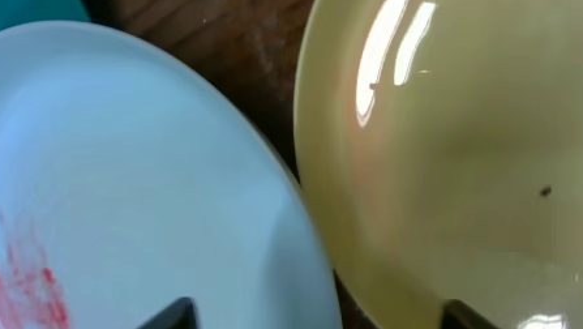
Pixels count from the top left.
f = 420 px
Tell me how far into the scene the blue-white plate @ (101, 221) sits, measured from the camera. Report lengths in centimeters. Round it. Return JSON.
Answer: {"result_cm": 17}
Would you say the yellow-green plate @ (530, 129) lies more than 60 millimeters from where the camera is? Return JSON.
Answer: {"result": true}
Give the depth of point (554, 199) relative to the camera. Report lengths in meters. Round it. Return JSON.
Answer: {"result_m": 0.13}
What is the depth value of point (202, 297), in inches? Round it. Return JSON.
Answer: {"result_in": 6}
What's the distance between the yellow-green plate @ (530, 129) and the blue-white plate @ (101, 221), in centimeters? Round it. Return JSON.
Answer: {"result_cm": 16}
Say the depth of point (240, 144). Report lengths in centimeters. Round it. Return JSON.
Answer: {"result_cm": 14}
